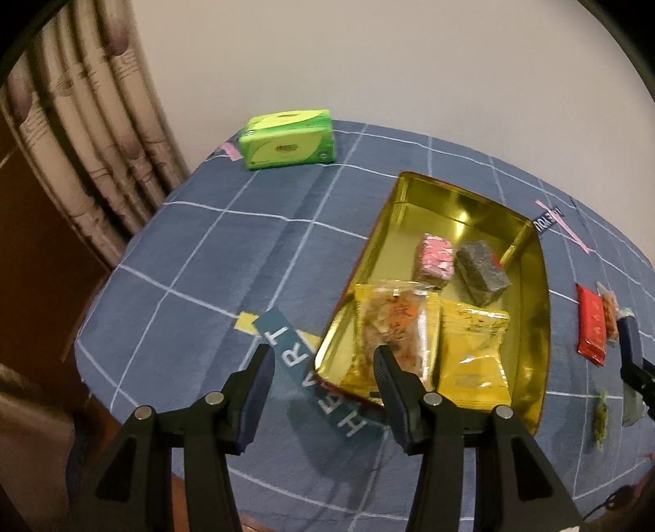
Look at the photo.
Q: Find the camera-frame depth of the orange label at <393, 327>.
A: 164 mm.
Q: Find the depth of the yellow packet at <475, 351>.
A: 170 mm.
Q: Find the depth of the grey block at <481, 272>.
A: 201 mm.
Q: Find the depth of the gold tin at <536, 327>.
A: 166 mm.
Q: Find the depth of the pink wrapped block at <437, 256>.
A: 215 mm.
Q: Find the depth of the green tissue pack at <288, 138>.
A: 304 mm.
